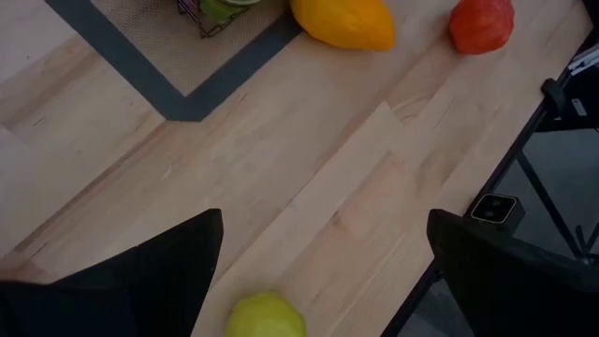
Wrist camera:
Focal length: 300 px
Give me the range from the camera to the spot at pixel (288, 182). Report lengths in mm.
315 mm
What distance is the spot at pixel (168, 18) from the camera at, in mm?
268 mm
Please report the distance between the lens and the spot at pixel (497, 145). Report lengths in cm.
43.7 cm
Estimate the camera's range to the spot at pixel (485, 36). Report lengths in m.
0.356 m
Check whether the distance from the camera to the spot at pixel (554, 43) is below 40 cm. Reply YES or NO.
NO
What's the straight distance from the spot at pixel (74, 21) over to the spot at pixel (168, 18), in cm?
7.1 cm
